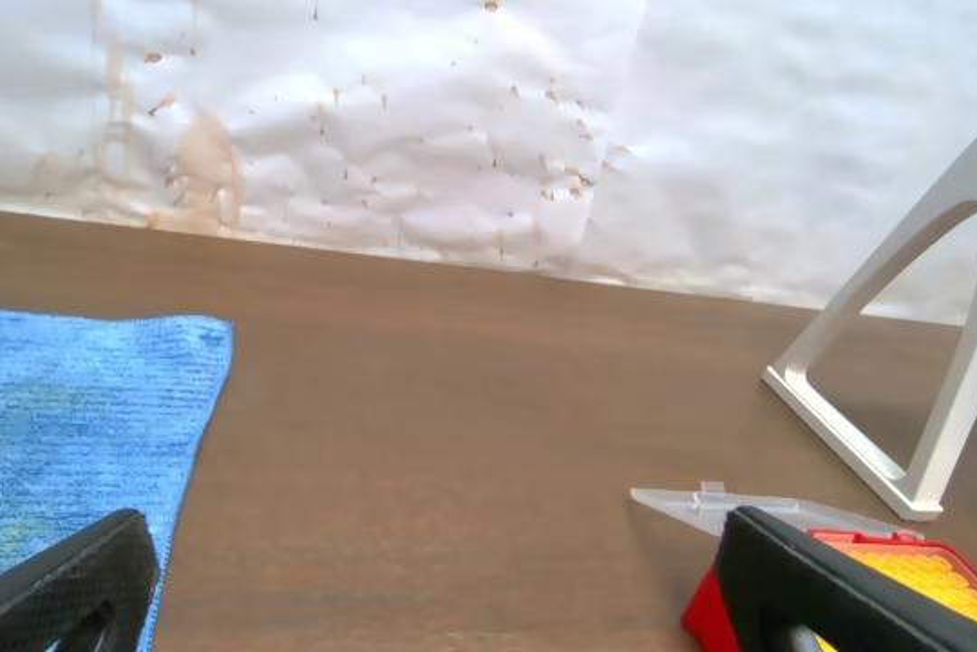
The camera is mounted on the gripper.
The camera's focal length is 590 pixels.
Toward which side of the picture must the cloth at (2,435) be pushed to come into line with the gripper?
=> right
For the stand leg at (967,384) to reach the tip box at (923,571), which vertical direction in the image does it need to move?
=> down
To withdraw sideways from the stand leg at (967,384), should the gripper move to the left or to the right?
=> left
In comparison with the cloth at (2,435), is the tip box at (923,571) positioned left or right in the photo?
=> right
In the image, is the cloth at (2,435) up or down from the tip box at (923,571)?
=> up
